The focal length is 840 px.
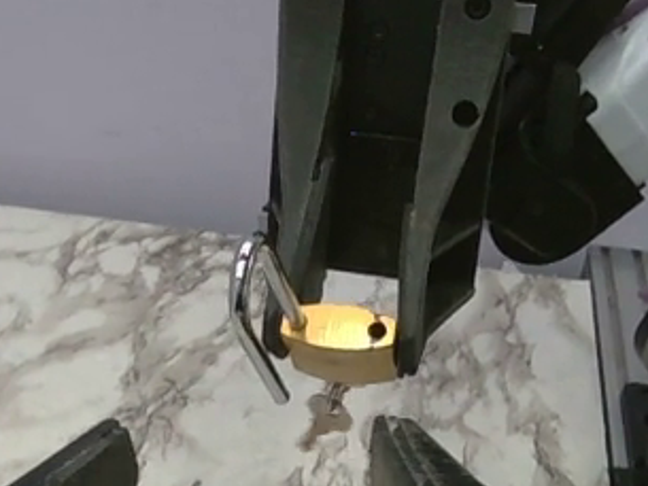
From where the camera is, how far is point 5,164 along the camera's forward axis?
0.90m

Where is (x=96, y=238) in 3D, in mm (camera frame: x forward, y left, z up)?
(813, 223, 4)

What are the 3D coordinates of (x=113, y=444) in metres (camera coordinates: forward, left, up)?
(0.124, 0.032, -0.031)

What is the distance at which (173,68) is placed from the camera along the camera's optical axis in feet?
2.63

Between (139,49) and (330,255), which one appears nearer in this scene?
(330,255)

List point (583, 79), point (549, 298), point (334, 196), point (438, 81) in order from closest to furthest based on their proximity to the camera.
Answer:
point (438, 81) → point (334, 196) → point (583, 79) → point (549, 298)

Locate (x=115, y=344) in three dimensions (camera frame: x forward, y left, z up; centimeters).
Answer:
(66.6, 16.9, -8.3)

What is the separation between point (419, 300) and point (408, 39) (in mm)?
95

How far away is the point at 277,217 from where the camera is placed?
27.9cm

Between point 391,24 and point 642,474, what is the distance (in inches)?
15.68

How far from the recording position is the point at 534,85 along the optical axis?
369 mm

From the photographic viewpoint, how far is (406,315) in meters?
0.22

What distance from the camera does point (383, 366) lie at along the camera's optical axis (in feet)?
0.71

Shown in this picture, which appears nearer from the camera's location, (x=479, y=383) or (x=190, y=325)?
(x=479, y=383)

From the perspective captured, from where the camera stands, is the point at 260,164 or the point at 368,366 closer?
the point at 368,366

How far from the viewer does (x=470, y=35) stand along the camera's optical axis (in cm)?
25.6

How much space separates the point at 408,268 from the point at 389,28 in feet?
0.29

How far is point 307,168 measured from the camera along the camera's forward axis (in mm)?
249

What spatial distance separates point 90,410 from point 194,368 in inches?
3.46

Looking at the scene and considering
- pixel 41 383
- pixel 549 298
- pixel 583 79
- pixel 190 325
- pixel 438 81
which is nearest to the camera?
pixel 438 81

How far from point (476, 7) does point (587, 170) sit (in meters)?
0.14

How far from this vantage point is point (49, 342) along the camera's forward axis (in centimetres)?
66.6

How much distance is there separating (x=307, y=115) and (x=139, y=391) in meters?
0.41
